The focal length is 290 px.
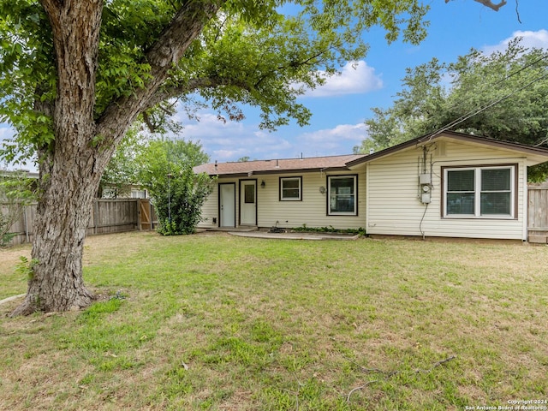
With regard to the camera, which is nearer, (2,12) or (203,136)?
(2,12)

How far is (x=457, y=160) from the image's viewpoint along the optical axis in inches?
321

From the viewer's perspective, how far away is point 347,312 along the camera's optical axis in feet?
11.1

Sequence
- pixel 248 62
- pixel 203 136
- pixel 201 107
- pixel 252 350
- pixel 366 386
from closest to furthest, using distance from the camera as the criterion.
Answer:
pixel 366 386 → pixel 252 350 → pixel 248 62 → pixel 201 107 → pixel 203 136

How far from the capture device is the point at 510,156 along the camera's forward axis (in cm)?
761

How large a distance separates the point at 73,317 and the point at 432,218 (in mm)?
8774

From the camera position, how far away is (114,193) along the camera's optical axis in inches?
578

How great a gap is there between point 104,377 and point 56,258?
1.77m

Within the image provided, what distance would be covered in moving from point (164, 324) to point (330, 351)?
174cm

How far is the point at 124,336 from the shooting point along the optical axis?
2.83 metres

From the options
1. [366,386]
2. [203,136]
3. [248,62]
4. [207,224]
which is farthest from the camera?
[203,136]

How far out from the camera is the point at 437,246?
7652 millimetres

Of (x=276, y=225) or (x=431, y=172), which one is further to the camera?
(x=276, y=225)

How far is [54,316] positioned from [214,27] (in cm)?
594

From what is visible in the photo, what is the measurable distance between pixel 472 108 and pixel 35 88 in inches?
589

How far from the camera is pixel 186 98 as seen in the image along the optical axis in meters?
7.76

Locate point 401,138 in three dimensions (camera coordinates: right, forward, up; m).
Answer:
(7.45, 16.97, 3.94)

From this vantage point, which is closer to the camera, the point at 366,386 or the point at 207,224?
the point at 366,386

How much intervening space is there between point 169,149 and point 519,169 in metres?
28.9

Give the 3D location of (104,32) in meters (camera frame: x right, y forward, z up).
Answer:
(-1.93, 3.28, 1.96)

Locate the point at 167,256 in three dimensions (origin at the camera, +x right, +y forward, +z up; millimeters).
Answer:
(-2473, 6719, -1182)

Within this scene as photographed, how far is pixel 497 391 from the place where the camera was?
2.02 meters

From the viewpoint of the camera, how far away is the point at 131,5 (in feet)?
10.7
